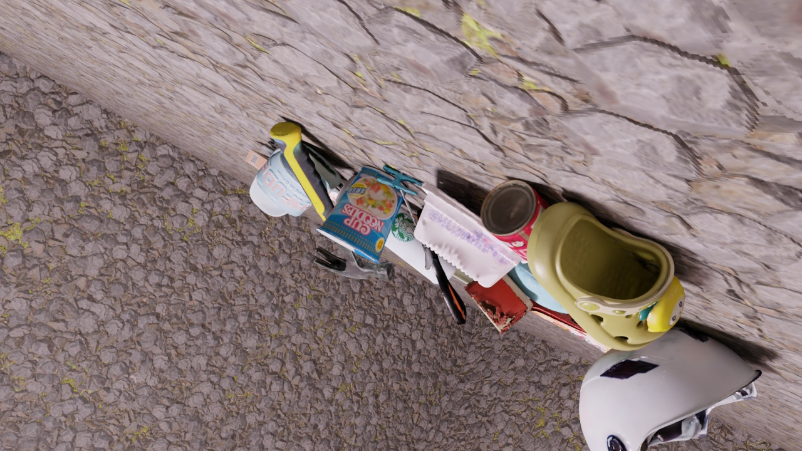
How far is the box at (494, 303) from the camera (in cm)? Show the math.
Edges: (470, 281), (510, 328)
Physical size parallel to the image plane ≈ 9.5 cm
Apparent size = √((510 − 470)² + (328 − 281)²) = 62 px
Focal length ≈ 570 px
Depth = focal length × physical size / apparent size = 570 × 9.5 / 62 = 87.3 cm
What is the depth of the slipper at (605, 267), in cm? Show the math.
Edges: (528, 241), (680, 316)
Physical size parallel to the image plane ≈ 14.4 cm
Apparent size = √((680 − 528)² + (316 − 241)²) = 169 px
Depth = focal length × physical size / apparent size = 570 × 14.4 / 169 = 48.6 cm
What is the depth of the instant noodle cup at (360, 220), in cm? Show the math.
Edges: (386, 175), (345, 247)
Physical size parallel to the image plane ≈ 11.4 cm
Apparent size = √((386 − 345)² + (247 − 175)²) = 83 px
Depth = focal length × physical size / apparent size = 570 × 11.4 / 83 = 78.3 cm
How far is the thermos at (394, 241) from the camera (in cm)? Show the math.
Edges: (333, 190), (437, 285)
Physical size parallel to the image plane ≈ 22.4 cm
Apparent size = √((437 − 333)² + (285 − 190)²) = 141 px
Depth = focal length × physical size / apparent size = 570 × 22.4 / 141 = 90.6 cm
